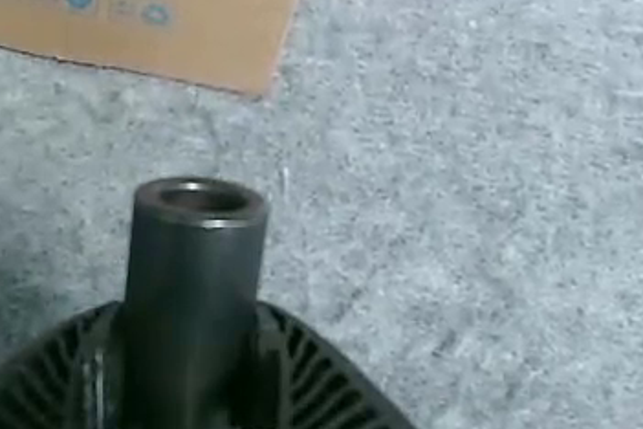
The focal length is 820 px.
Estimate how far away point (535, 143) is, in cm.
26.7
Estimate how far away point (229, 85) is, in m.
0.255
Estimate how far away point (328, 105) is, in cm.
26.2
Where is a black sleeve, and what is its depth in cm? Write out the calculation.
Location: (196, 281)
Edges: (122, 308), (253, 323)
Size in pixels = √((253 − 122)² + (323 − 308)²) = 132 px
True size ≈ 1.8 cm
Depth = focal length × true size / size in pixels = 820 × 1.8 / 132 = 11.2 cm
